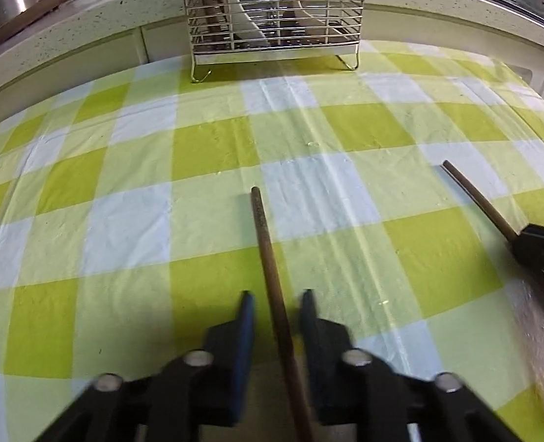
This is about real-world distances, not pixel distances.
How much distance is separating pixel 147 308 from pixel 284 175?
0.108 metres

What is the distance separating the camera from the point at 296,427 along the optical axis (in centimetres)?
9.9

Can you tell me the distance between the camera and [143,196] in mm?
176

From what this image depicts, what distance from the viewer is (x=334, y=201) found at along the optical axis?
0.547 ft

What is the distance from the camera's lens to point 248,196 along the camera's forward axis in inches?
6.77

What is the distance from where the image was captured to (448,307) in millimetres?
126

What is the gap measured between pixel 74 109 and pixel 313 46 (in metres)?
0.252

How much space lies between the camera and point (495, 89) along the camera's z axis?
268 mm

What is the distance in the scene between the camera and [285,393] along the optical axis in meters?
0.108

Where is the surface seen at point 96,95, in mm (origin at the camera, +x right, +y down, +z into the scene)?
(-194, -139, 274)

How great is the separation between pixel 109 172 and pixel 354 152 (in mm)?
170

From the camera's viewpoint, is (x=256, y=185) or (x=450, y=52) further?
(x=450, y=52)

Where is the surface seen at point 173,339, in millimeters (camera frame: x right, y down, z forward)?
(-44, 53, 124)

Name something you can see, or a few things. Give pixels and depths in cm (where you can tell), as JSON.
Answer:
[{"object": "wire utensil rack", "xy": [274, 3]}, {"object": "speckled counter", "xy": [451, 13], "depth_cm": 27.7}, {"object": "green-checked tablecloth", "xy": [83, 199], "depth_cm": 17.8}]

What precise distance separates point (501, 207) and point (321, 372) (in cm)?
17.3

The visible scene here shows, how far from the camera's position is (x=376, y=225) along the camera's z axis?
15.6 cm

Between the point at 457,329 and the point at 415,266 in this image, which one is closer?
the point at 457,329

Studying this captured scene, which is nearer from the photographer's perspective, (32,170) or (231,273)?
(231,273)
